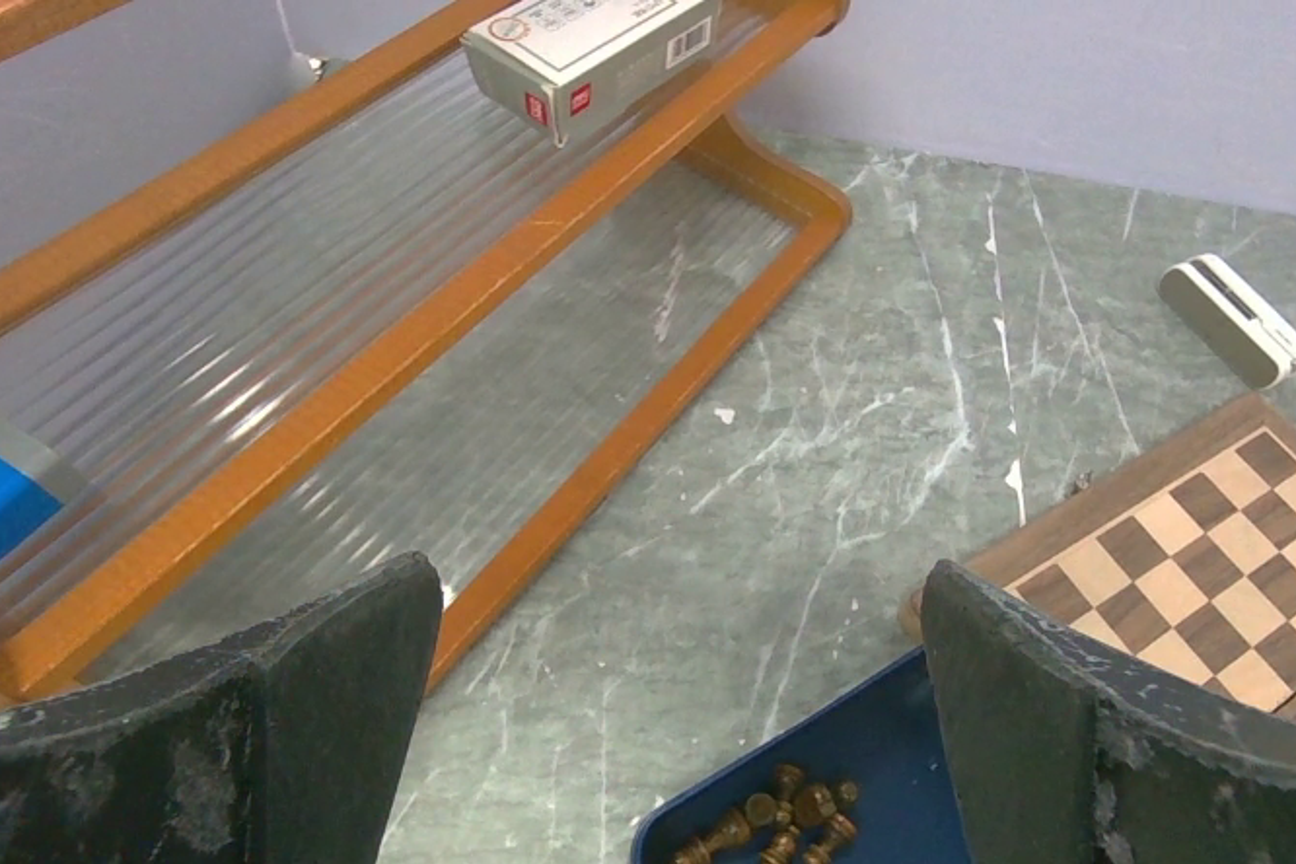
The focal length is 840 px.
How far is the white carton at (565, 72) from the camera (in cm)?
38.9
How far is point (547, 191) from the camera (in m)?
0.37
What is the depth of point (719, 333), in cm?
50.7
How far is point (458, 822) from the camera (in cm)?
37.7
